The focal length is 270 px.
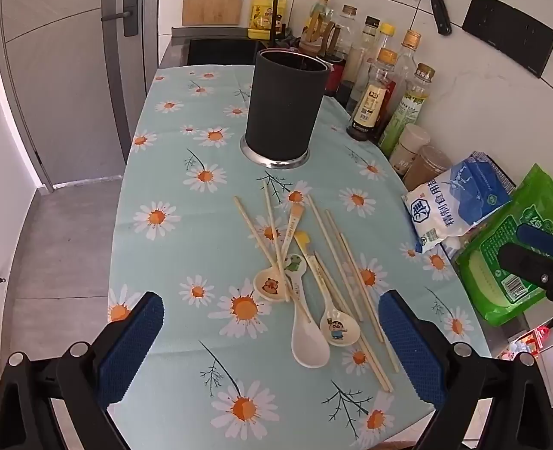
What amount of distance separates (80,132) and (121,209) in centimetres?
130.2

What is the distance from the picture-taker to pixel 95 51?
0.821 m

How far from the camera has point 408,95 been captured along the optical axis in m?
0.403

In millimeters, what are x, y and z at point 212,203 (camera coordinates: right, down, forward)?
(-86, -28, 346)

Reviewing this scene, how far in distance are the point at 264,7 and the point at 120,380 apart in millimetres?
1251

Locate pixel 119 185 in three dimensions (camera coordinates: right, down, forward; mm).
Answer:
(-990, -248, 1454)

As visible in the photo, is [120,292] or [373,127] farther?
[373,127]

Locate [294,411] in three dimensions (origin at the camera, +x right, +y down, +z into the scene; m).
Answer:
(0.018, 0.178, 0.207)

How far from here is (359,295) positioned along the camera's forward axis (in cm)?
29.8

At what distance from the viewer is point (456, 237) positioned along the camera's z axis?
13.67 inches

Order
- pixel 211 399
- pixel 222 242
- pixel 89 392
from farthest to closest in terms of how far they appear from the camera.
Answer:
1. pixel 222 242
2. pixel 211 399
3. pixel 89 392

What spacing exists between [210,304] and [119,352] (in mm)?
199

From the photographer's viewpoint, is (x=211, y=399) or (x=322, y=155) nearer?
(x=211, y=399)

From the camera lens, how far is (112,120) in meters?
1.151

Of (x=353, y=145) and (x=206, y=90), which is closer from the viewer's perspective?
(x=353, y=145)

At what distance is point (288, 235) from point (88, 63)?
131.2cm

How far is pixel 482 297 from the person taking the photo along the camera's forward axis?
29.8 centimetres

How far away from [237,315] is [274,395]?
9.0 centimetres

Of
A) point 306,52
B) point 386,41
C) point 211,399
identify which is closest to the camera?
point 211,399

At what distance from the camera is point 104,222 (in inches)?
50.50

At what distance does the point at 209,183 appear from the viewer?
36.9cm

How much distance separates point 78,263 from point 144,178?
3.817 ft

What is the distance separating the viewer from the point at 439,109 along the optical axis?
39.7 centimetres
